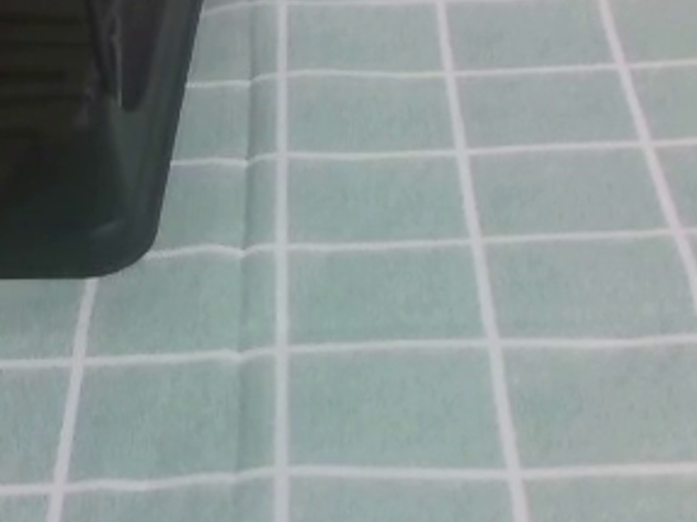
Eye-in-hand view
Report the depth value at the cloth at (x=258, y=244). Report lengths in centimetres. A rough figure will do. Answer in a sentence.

Measured from the camera, the cloth at (x=258, y=244) is 37 centimetres away.

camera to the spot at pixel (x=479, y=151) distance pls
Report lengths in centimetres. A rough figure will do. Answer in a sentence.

The z-distance from the camera to the spot at pixel (x=479, y=151) is 40 centimetres.

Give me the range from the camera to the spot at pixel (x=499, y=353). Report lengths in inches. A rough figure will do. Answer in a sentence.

The spot at pixel (x=499, y=353) lies at roughly 13 inches from the camera.

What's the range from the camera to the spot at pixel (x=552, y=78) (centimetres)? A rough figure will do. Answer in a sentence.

In camera coordinates, the spot at pixel (x=552, y=78) has a depth of 42 centimetres.

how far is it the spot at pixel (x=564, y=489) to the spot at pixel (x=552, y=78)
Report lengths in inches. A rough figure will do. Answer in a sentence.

The real-world distance between the spot at pixel (x=564, y=489) and the spot at pixel (x=552, y=78) is approximately 6 inches.

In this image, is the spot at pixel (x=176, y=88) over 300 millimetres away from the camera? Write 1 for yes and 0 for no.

1

